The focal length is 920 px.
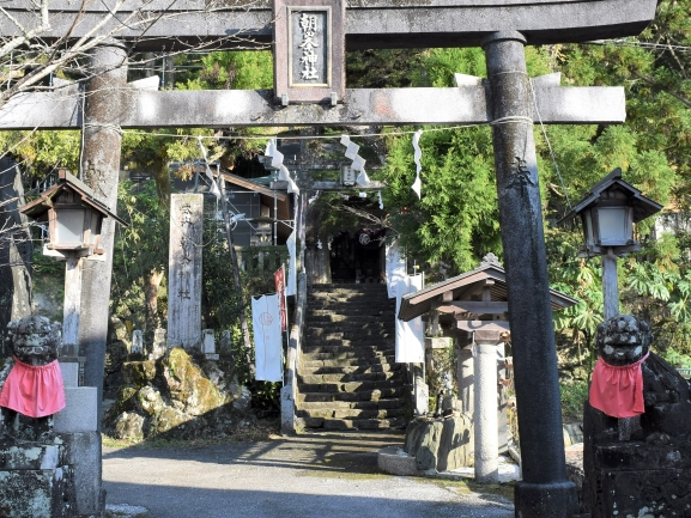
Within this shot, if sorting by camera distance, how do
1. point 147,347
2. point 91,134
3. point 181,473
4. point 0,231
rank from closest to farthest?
point 0,231, point 91,134, point 181,473, point 147,347

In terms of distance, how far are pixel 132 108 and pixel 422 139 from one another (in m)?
9.96

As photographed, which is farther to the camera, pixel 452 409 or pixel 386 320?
pixel 386 320

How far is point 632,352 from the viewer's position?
19.8 feet

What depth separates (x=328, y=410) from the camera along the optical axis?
2014cm

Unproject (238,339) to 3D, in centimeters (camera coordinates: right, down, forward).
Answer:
(-255, 191, 2198)

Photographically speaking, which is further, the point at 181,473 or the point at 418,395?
the point at 418,395

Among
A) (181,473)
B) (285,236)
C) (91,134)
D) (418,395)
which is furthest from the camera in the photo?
(285,236)

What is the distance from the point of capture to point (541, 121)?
369 inches

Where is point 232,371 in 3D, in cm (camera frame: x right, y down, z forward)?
(-245, 245, 2006)

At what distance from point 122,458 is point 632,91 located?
12892mm

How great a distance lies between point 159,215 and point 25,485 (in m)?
18.7

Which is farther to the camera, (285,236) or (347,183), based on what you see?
(285,236)

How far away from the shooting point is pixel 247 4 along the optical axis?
30.3 feet

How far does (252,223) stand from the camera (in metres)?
28.4

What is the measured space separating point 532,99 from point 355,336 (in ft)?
48.4

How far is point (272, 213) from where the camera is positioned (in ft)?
96.7

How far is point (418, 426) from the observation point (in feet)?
46.9

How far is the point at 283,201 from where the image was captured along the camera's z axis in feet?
99.6

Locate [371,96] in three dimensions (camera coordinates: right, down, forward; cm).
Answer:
(27, -166, 932)

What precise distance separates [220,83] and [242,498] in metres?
11.0

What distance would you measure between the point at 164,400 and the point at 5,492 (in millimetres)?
13051

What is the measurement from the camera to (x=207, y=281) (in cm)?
2358
